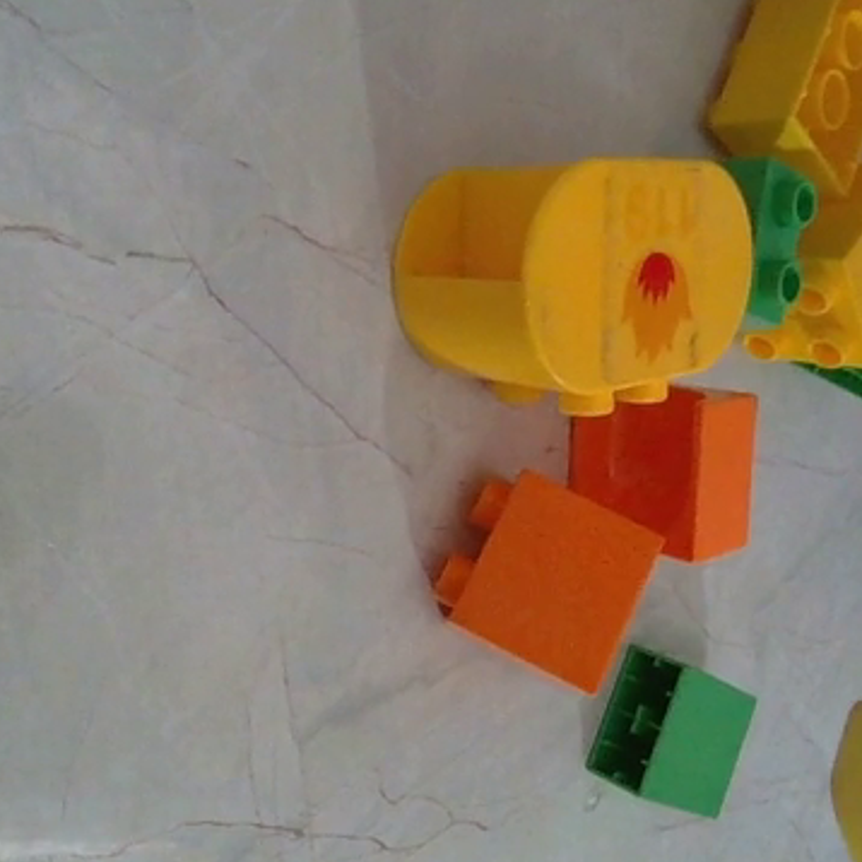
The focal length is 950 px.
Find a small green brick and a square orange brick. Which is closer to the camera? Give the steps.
Small green brick: at (675, 730), depth ≈ 21.4 cm
Square orange brick: at (559, 571), depth ≈ 17.0 cm
Compare the depths: 17.0 < 21.4
Closer: square orange brick
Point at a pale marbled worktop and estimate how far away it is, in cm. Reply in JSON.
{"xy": [30, 176], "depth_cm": 12.6}
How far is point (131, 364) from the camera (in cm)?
13.8
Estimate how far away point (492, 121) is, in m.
0.176
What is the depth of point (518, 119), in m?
0.180
